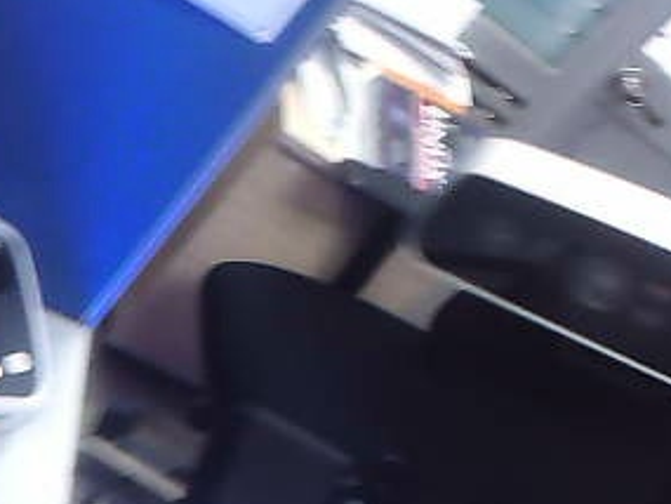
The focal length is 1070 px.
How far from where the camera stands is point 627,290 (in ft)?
0.615

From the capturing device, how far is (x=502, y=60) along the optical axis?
197.9 centimetres

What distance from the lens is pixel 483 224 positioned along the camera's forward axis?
0.195m

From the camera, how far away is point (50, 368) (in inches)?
26.70

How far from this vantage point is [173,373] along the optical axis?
6.002ft

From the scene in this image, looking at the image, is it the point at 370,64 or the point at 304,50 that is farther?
the point at 370,64

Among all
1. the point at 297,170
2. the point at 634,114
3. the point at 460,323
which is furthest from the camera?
the point at 634,114

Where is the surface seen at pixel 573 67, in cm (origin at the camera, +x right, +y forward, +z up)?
(43.1, 200.3, 33.4)

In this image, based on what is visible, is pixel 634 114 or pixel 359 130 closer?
pixel 359 130

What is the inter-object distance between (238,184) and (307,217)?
119mm

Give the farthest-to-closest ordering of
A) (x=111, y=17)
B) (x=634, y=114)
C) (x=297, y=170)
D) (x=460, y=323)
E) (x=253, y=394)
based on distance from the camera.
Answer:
(x=634, y=114) > (x=297, y=170) > (x=253, y=394) > (x=111, y=17) > (x=460, y=323)

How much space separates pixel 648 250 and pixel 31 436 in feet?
1.676

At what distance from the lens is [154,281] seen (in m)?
1.716

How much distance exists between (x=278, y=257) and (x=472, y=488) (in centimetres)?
147.4

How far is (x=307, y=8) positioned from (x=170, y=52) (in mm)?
82

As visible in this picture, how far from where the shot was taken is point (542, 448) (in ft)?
0.682

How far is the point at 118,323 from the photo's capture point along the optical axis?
1.759 meters

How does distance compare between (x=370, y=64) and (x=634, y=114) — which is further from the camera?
(x=634, y=114)

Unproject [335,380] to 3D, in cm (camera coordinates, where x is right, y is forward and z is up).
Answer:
(0.0, 147.9, -17.9)

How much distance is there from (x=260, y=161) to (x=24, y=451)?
1.007 meters

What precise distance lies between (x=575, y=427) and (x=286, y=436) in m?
0.056

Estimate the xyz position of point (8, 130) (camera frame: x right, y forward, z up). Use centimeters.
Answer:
(-19.5, 63.6, 7.2)

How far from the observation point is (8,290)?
0.632 m
